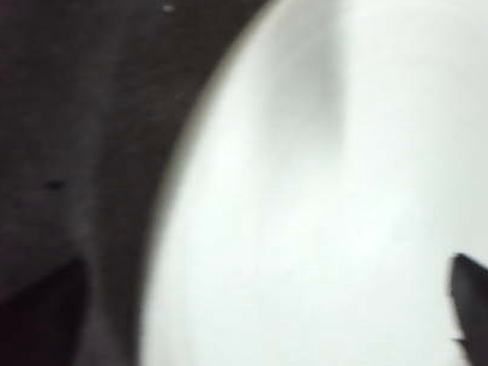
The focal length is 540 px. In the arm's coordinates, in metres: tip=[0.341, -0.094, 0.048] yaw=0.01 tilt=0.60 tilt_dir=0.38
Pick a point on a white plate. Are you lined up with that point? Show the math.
White plate: pixel (422, 105)
Where the gripper would land, going straight down: (222, 240)
Gap right in the picture ≈ 0.072 m
Gap up in the picture ≈ 0.032 m
Picture right, in the arm's axes = (cos(yaw), sin(yaw)) = (cos(0.01), sin(0.01)) = (1.000, 0.010)
Picture up, in the arm's axes = (-sin(yaw), cos(yaw)) = (-0.010, 1.000)
Move = gap right × picture right + gap up × picture up = 0.072 × (1.000, 0.010) + 0.032 × (-0.010, 1.000) = (0.072, 0.033) m
New position = tip + move = (0.341, -0.094) + (0.072, 0.033) = (0.413, -0.061) m
Length of the move = √(0.072² + 0.033²) = 0.079 m
Lined up (within 0.02 m)? 0.079 ≥ 0.02, so no
